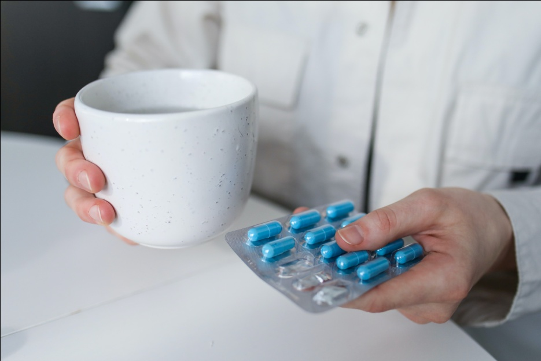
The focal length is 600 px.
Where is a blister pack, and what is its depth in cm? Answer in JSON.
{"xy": [317, 257], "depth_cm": 29.9}
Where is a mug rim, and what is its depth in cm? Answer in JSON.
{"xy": [168, 115], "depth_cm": 27.2}
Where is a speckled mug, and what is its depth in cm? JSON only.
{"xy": [170, 150], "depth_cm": 27.7}
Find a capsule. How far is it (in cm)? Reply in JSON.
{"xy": [264, 230], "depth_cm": 30.6}
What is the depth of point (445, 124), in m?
0.446
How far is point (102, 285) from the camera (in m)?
0.356
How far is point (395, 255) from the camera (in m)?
0.305
